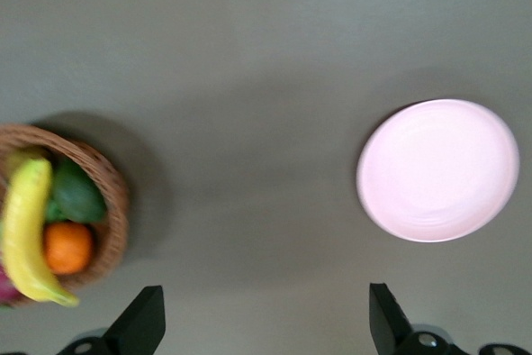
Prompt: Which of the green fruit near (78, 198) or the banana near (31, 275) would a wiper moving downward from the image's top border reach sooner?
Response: the green fruit

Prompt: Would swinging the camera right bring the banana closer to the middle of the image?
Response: no

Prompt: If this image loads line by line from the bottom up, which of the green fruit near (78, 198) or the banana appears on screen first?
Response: the banana

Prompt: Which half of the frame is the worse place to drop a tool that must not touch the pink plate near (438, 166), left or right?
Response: right

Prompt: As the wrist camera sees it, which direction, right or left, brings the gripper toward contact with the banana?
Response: left

